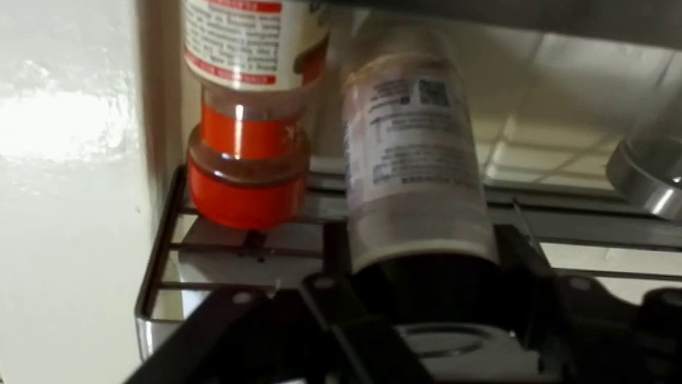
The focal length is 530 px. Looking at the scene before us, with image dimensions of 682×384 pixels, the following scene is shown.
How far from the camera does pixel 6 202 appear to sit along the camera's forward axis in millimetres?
205

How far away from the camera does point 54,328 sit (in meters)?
0.252

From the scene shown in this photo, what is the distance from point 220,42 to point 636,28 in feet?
0.323

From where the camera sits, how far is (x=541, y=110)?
225 millimetres

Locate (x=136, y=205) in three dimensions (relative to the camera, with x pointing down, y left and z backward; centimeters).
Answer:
(0.5, 8.1, -20.8)

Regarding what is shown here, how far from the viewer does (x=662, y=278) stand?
253mm

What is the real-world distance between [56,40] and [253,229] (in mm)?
91

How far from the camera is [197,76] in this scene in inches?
6.16

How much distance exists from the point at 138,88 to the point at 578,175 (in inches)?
7.55

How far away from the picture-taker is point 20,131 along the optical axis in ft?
0.608

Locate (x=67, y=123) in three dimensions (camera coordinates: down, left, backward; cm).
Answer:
(-2.4, 9.6, -18.4)

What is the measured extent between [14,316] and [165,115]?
0.136m

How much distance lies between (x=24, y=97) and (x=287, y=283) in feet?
0.361

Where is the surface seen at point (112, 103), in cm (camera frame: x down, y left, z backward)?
(-3.0, 7.8, -18.0)

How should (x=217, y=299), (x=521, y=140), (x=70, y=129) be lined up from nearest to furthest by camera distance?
(x=217, y=299), (x=70, y=129), (x=521, y=140)

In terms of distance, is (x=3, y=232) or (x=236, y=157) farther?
(x=3, y=232)

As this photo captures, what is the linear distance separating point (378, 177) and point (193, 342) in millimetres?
75

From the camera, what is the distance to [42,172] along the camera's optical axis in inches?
7.73

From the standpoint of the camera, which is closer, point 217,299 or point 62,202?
point 217,299

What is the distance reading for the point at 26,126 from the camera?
0.604 ft

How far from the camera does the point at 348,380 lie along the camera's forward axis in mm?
93

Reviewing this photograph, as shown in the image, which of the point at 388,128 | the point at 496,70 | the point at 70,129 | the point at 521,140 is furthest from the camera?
the point at 521,140

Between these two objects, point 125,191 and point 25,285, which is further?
point 25,285
